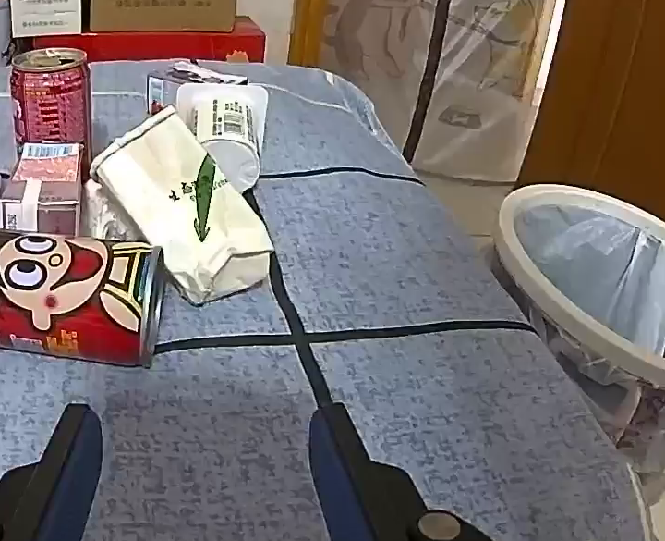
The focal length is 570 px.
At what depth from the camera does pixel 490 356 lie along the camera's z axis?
0.275 metres

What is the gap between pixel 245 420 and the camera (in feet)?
0.707

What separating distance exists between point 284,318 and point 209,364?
0.164 ft

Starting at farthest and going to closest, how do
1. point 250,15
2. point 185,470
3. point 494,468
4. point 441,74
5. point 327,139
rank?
point 441,74
point 250,15
point 327,139
point 494,468
point 185,470

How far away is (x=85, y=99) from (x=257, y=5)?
32.08 inches

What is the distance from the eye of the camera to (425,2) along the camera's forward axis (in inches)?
53.48

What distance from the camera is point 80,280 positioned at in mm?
199

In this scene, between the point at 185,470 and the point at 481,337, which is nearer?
the point at 185,470

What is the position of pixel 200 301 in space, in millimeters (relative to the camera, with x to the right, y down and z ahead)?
(-62, 15, 265)

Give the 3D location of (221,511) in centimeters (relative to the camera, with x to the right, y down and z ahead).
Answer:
(-3.6, 8.3, 18.1)

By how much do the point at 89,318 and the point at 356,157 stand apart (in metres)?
0.281

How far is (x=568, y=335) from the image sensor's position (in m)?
0.326

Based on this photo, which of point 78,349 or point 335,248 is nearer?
point 78,349

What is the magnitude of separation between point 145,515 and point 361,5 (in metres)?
1.387

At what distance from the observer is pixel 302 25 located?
1.052m

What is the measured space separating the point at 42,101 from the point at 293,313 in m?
0.191

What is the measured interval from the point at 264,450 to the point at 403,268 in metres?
0.153

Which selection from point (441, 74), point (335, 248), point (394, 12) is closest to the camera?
point (335, 248)

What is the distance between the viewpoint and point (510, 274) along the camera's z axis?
0.368 meters

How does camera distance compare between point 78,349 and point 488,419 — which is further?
point 488,419

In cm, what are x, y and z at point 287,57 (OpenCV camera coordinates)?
(-7.8, -42.9, 109.5)

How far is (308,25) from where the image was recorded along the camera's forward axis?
1.054 metres

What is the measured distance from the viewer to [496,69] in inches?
59.90
